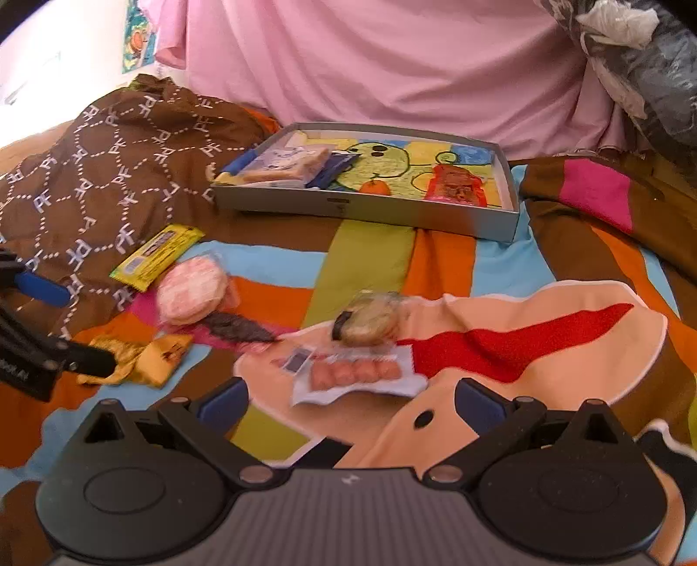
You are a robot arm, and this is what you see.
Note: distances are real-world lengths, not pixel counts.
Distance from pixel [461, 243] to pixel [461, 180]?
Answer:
Straight line: 4.1 inches.
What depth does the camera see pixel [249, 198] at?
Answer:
Somewhere near 13.6 inches.
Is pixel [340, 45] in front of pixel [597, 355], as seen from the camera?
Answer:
no
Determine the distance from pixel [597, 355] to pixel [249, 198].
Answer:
It's about 14.4 inches.
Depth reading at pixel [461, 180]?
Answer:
Maybe 13.8 inches.
